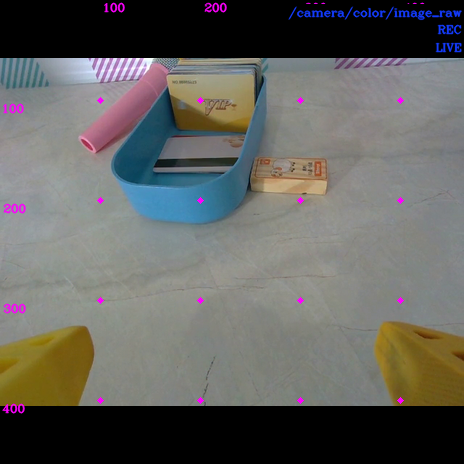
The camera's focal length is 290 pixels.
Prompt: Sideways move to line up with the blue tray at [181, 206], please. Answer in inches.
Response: Left by 1.4 inches.

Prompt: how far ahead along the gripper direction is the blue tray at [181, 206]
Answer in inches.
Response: 4.7 inches.

